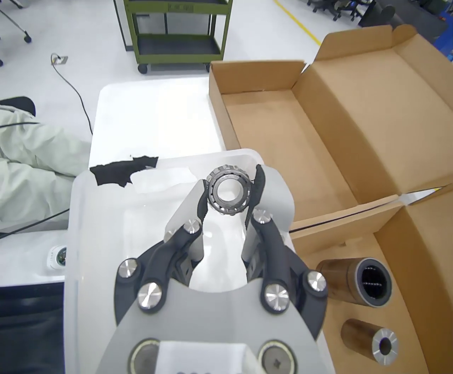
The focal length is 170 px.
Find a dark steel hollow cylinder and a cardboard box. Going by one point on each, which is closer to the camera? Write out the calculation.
Dark steel hollow cylinder: at (356, 281), depth ≈ 16.3 cm
Cardboard box: at (357, 130), depth ≈ 27.2 cm
Compare the depths: 16.3 < 27.2
Answer: dark steel hollow cylinder
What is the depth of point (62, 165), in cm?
44.3
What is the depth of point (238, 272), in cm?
22.3
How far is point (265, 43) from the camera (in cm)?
160.1
